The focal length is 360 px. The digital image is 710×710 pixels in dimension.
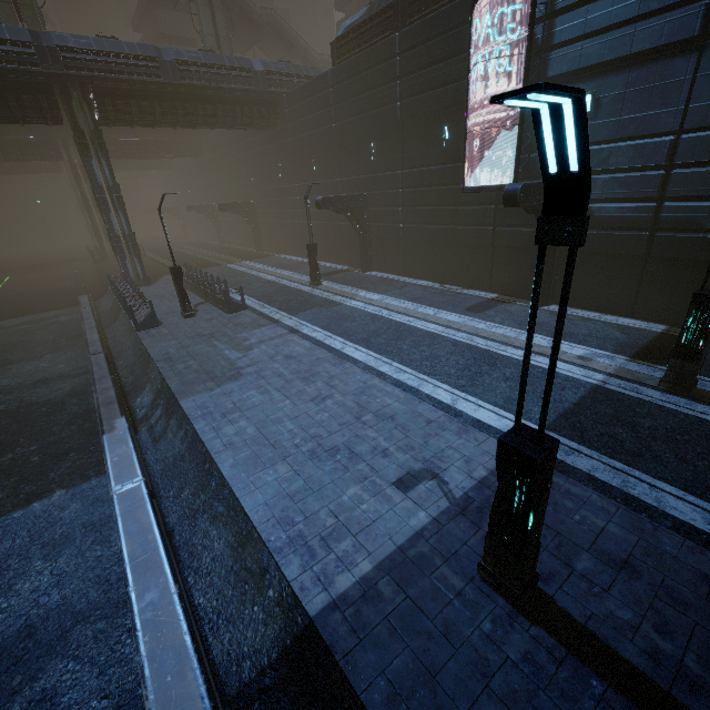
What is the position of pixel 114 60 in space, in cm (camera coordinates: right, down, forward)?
(-1384, -1697, 2045)

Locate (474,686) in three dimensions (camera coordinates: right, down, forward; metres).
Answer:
(1.35, 3.74, 4.01)

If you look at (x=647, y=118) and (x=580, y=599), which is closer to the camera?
(x=580, y=599)

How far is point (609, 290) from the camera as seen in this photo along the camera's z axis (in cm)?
1369

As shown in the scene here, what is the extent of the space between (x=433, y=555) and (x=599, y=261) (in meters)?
13.4

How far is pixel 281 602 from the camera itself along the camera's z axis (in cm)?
534

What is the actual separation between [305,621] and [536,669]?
2.90m

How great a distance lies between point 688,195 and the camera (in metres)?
11.0

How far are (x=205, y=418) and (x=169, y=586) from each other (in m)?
4.30

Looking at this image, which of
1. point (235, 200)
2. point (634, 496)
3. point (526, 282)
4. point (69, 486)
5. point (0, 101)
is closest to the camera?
point (634, 496)

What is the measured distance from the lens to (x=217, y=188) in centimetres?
4300

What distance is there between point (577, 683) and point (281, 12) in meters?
65.0

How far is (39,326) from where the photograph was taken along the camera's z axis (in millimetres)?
22234

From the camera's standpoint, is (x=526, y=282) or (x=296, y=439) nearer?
(x=296, y=439)

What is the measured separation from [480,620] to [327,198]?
68.0ft

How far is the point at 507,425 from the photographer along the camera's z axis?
8.17 m

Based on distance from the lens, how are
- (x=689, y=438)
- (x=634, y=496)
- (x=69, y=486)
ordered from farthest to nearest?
(x=69, y=486)
(x=689, y=438)
(x=634, y=496)

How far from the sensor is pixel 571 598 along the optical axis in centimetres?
476

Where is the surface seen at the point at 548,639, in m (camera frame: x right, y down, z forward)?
(2.38, 3.49, 4.36)

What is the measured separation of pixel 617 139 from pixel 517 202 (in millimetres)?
4500

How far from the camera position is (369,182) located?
21.9 meters

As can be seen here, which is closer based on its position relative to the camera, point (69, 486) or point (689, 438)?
point (689, 438)

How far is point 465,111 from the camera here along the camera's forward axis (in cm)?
1599
